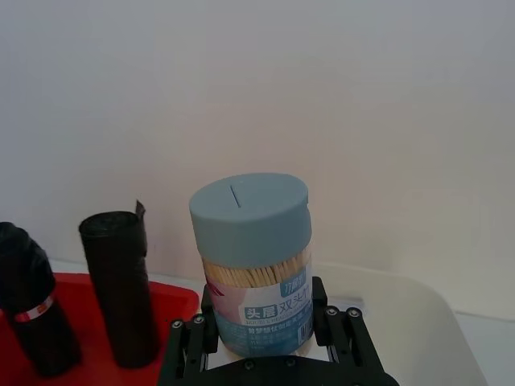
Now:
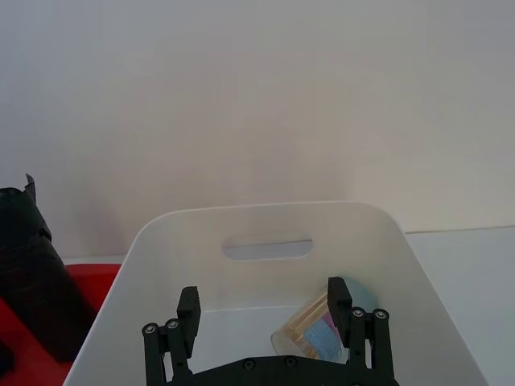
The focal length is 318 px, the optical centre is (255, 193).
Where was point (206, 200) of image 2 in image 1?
hidden
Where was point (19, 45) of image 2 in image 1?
[151, 97]
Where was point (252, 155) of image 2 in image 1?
[316, 214]
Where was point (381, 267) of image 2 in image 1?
[425, 340]
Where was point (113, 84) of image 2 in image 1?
[214, 137]
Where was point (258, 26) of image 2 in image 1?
[348, 113]
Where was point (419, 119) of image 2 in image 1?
[474, 209]
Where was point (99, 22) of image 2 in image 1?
[219, 89]
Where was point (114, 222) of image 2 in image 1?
[179, 247]
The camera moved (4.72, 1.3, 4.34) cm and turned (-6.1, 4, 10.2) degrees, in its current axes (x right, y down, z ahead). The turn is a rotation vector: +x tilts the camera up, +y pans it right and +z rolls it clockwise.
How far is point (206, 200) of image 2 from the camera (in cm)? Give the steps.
In image 1: hidden, so can't triangulate
Depth ≈ 35.4 cm
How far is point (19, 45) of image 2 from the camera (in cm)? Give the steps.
In image 1: (151, 97)
Lens distortion: small
Without the rotation = (151, 97) rotated by (6.1, -4, -10.2) degrees = (102, 79)
Parallax in x = 102 - 19 = 83 px
Pixels from centre = 102 - 255 = -153 px
Depth = (focal length × move right - pixels from centre × move ahead) / parallax = (318 × 4.72 - (-153) × 4.34) / 83 = (1500.96 - (-664.02)) / 83 = 2164.98 / 83 = 26.1 cm
